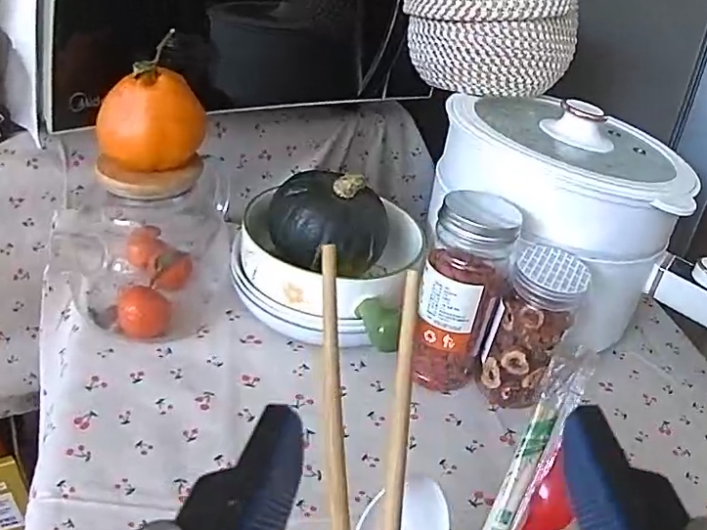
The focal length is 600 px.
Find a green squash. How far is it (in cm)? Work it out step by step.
Position in the image: (323, 206)
Opposite edges: (268, 216), (388, 230)
Size in pixels = √((388 - 268)² + (230 - 216)²) = 121 px
True size ≈ 9.6 cm
Depth = focal length × true size / size in pixels = 600 × 9.6 / 121 = 47.6 cm
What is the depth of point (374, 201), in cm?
48.6
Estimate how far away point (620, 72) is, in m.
0.71
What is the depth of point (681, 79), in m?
0.66
